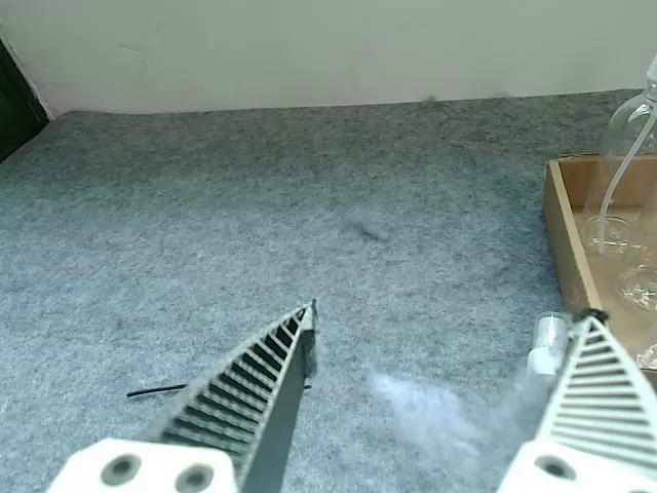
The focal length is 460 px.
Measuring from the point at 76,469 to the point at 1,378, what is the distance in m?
0.287

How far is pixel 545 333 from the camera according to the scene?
0.240 metres

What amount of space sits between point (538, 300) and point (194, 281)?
22.7cm

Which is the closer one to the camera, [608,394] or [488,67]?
[608,394]

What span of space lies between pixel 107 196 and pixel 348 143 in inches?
8.90

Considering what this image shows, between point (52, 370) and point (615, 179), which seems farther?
point (52, 370)

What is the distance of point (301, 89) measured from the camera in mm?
475

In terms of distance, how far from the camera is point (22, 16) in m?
0.479

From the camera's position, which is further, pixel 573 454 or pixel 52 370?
pixel 52 370

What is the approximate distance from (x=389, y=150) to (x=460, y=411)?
0.785 feet

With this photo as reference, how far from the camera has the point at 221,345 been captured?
289mm

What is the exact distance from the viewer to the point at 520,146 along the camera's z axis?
38.1 cm

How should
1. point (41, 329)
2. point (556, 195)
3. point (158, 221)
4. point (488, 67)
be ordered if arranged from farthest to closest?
point (488, 67) > point (158, 221) > point (41, 329) > point (556, 195)

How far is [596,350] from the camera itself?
100mm

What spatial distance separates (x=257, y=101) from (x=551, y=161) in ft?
1.008

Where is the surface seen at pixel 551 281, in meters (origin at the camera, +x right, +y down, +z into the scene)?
(0.136, 0.022, 0.283)

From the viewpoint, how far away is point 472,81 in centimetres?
43.4

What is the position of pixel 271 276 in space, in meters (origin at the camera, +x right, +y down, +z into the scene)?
(-0.039, 0.021, 0.323)

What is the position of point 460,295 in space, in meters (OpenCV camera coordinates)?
(0.082, 0.030, 0.287)

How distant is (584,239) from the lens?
300 millimetres

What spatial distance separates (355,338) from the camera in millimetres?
277

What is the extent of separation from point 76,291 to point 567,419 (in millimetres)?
347

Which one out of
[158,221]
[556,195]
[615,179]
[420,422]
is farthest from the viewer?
[158,221]
